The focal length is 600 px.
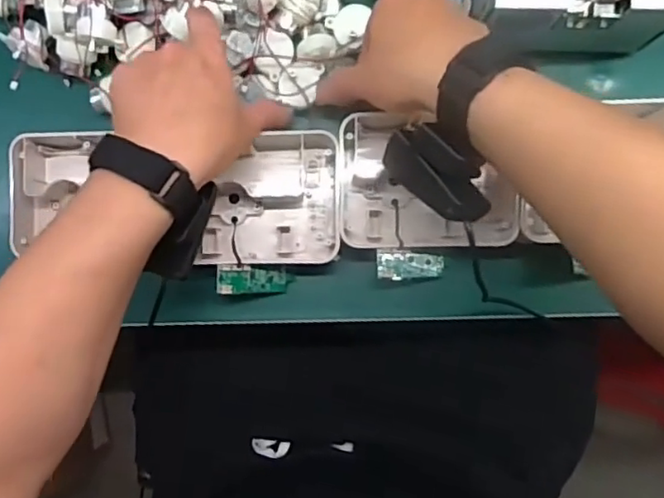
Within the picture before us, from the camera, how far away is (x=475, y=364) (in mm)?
591

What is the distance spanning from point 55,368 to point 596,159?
31.0 centimetres

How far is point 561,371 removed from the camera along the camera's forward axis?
0.579 m

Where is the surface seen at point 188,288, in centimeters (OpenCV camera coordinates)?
(-11.8, 3.2, 48.1)

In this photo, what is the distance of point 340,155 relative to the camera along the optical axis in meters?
0.452

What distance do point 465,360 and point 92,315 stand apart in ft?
1.234

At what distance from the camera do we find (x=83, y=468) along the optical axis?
0.986m

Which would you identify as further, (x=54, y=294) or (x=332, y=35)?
(x=332, y=35)

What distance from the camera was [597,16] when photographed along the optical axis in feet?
1.417

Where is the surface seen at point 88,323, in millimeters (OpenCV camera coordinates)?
(-143, 43, 336)

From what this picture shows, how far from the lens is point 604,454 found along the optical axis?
3.624 feet

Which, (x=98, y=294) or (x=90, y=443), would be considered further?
(x=90, y=443)

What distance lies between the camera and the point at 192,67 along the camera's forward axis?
385 millimetres

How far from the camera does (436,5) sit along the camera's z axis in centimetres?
39.7

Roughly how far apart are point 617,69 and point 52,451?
1.617 ft

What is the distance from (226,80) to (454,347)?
348 mm

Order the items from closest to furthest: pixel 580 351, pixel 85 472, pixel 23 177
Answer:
pixel 23 177
pixel 580 351
pixel 85 472

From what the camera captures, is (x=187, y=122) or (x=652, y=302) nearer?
(x=652, y=302)

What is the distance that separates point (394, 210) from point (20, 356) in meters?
0.290

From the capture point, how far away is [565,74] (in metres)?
0.497

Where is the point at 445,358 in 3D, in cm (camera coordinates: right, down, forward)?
(10.7, 10.8, 60.2)

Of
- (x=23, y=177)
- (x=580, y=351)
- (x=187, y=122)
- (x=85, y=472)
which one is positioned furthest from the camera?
(x=85, y=472)

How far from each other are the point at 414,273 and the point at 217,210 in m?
0.162
